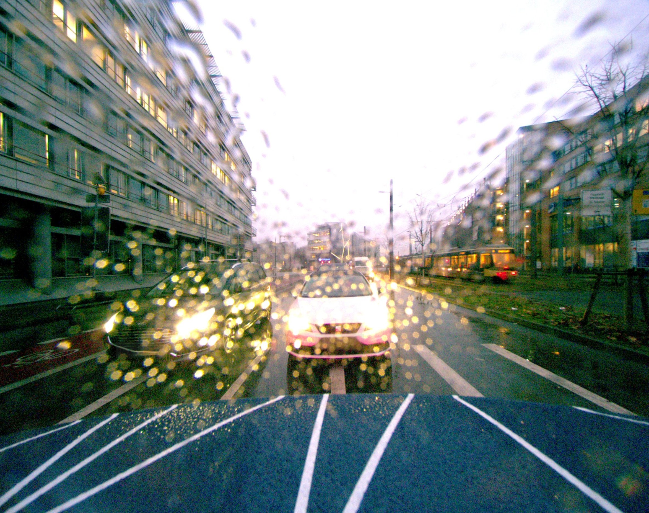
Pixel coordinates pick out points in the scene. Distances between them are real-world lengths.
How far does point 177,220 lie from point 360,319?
21.9 m

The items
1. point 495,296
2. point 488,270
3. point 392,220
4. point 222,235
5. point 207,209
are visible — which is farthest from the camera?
point 222,235

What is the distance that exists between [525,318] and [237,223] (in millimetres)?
37279

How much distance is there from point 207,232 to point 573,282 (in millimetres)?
33031

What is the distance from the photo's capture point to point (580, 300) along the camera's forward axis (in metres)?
11.3

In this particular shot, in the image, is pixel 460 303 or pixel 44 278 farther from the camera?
pixel 44 278

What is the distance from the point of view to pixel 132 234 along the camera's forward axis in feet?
55.5

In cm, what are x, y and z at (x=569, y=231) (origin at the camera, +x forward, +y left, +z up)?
(4305, -4203, 420)

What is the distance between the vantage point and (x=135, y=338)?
3500 mm

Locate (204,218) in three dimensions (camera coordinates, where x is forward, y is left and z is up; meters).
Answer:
(26.92, 12.67, 3.99)

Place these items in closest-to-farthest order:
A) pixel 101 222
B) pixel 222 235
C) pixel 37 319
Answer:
pixel 37 319, pixel 101 222, pixel 222 235

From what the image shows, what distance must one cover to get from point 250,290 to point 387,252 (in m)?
23.5

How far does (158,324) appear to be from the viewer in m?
3.75

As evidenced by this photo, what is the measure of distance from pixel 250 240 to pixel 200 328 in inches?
1816

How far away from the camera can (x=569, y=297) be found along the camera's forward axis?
39.9ft

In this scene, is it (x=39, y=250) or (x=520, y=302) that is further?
(x=39, y=250)

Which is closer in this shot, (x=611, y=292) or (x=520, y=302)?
(x=520, y=302)

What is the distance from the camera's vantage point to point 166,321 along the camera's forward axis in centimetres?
374

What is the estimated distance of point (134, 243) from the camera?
16955mm

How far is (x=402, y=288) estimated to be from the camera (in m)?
16.3

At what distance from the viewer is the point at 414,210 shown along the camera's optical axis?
53.2 feet

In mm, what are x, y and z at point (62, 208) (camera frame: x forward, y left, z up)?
(11609, 11865, 2145)

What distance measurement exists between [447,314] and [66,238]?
18.0 meters
